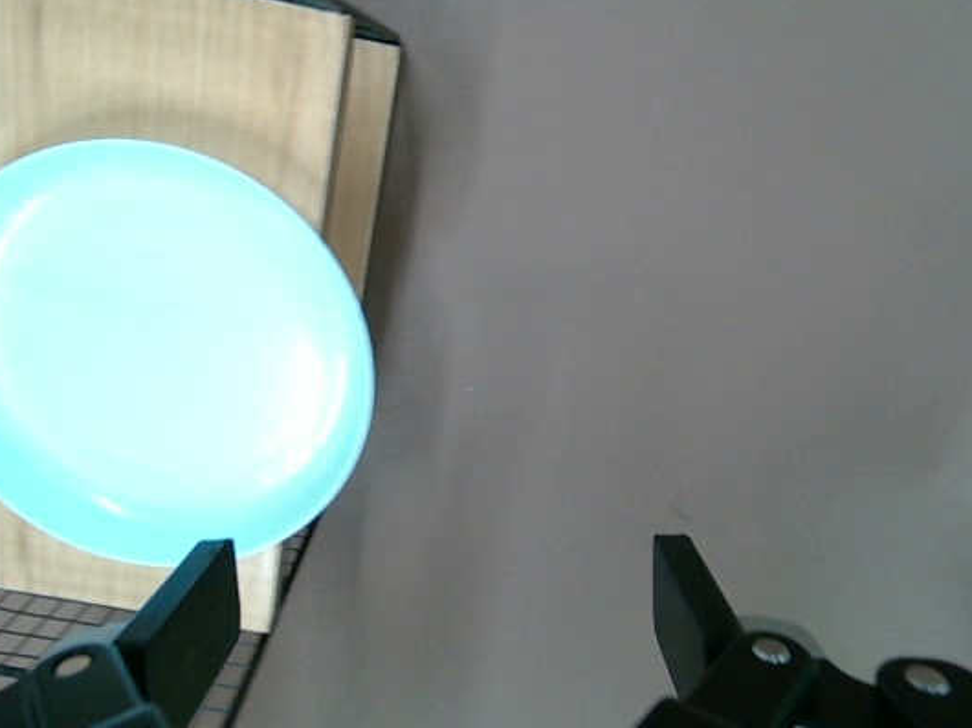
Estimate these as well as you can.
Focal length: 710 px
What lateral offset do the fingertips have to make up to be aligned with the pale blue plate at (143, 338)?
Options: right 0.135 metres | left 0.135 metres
left 0.135 metres
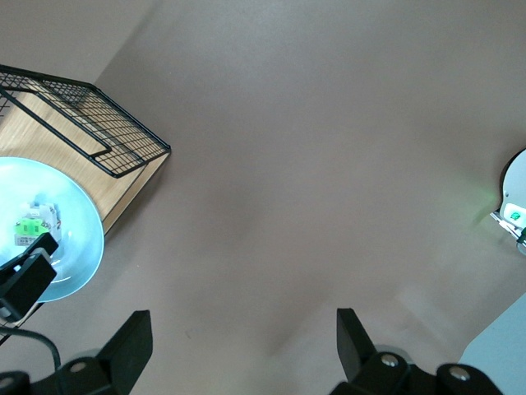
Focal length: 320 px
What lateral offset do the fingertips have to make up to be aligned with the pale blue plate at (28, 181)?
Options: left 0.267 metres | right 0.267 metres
left 0.267 metres
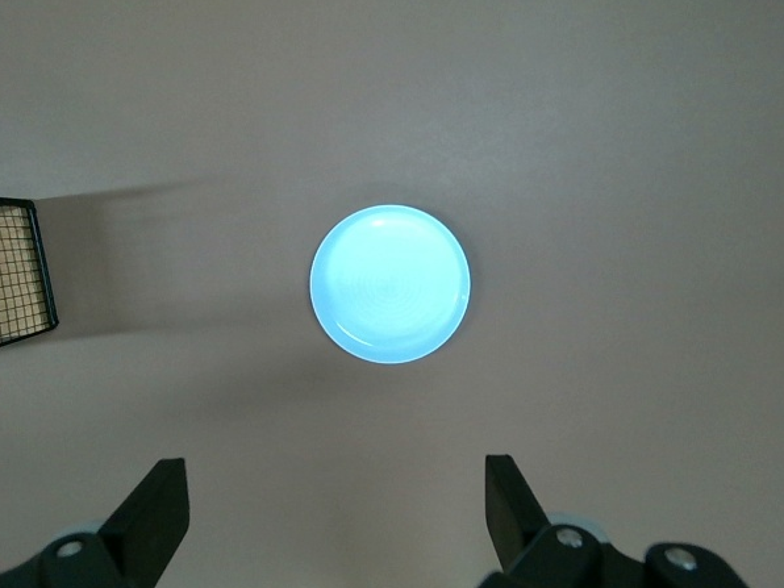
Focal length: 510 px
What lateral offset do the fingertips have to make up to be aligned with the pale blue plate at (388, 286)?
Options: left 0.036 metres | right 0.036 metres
right 0.036 metres
